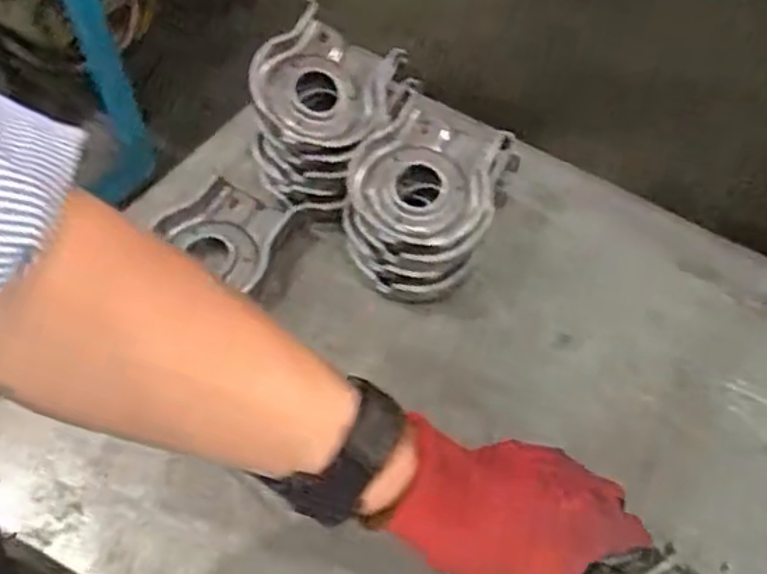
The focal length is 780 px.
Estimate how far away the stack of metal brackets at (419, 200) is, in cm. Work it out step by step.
Endpoints: (456, 114), (377, 292)
True size ≈ 15.4 cm
Size in the image = √((456 - 377)² + (292 - 114)²) = 195 px
Depth = focal length · true size / size in the image = 780 · 15.4 / 195 = 61.6 cm
